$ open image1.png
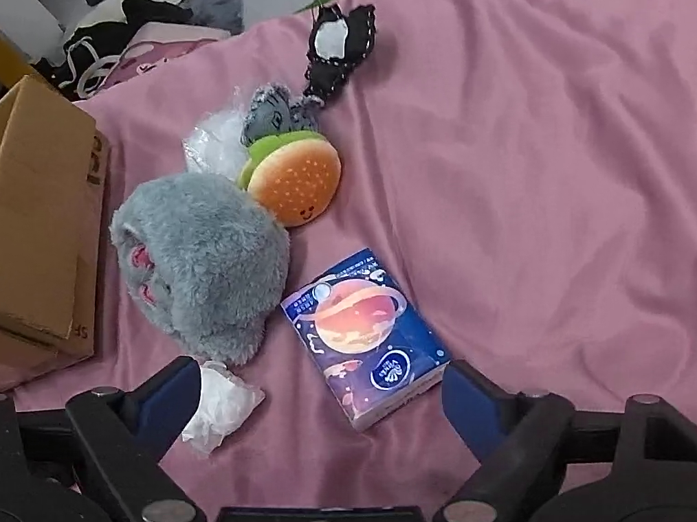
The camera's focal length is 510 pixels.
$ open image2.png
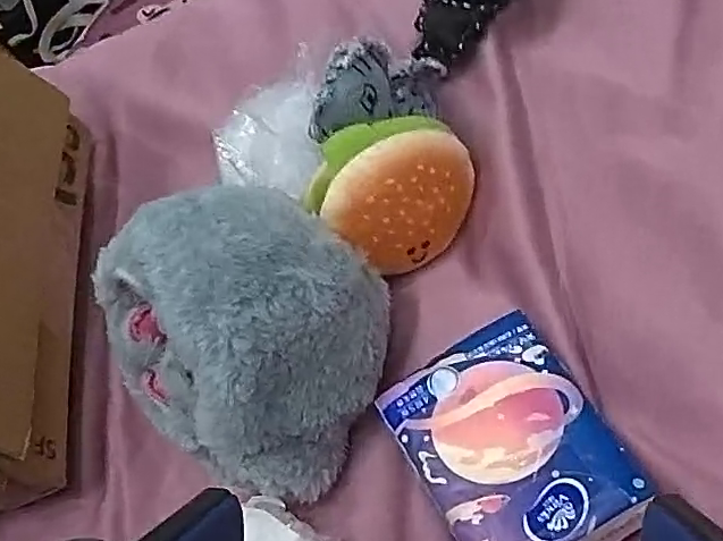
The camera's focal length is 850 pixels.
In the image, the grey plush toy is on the left.
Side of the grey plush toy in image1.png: left.
